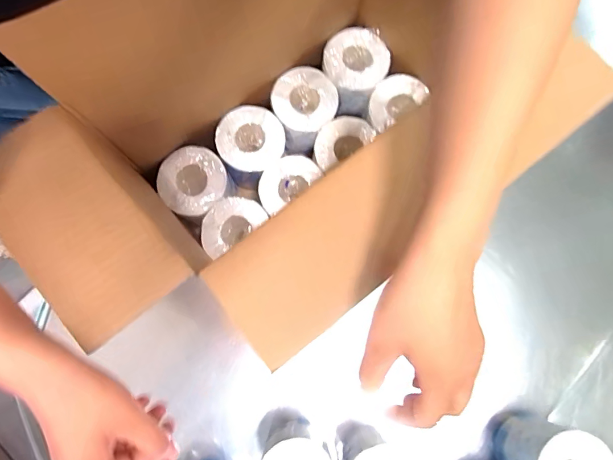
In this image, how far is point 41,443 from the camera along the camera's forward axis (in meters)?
0.592

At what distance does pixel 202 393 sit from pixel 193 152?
0.388 m

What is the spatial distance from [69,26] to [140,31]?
0.234 feet

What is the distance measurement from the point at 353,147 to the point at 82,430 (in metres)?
0.468

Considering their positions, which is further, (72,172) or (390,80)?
(390,80)

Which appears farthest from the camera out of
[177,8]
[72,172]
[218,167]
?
[218,167]

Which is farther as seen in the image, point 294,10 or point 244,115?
point 244,115

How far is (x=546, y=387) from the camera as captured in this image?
66.5cm

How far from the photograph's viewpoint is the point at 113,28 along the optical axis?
0.345 m

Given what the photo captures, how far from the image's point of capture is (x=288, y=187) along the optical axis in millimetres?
584

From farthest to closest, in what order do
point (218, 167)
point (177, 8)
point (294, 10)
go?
point (218, 167)
point (294, 10)
point (177, 8)

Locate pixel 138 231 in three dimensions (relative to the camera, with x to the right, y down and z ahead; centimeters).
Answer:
(-14.3, 0.1, 33.2)

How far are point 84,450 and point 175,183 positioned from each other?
36.1cm

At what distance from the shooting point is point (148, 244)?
0.332 meters

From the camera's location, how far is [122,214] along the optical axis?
332 millimetres

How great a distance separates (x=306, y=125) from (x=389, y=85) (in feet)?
0.455

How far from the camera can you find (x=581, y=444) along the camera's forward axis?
1.678 feet

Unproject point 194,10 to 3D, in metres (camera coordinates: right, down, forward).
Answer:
(-0.108, -0.210, 0.384)

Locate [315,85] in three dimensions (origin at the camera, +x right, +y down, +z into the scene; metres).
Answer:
(0.011, -0.211, 0.593)

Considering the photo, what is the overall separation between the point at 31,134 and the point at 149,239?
5.11 inches

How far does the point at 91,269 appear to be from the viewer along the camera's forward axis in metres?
0.322

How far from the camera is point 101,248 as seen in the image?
0.326m

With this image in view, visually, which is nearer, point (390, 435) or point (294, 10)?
point (294, 10)
